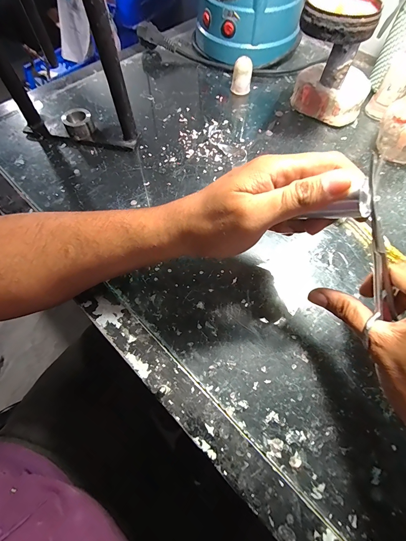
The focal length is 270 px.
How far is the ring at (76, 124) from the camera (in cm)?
37.1
